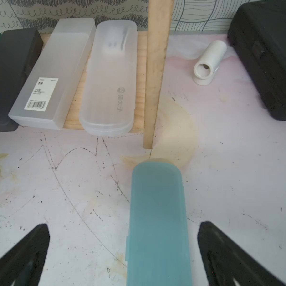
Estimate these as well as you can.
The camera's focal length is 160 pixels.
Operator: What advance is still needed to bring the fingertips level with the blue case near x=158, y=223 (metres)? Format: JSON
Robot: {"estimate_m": 0.081}
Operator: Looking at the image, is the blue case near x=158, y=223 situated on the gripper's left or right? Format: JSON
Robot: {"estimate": "right"}
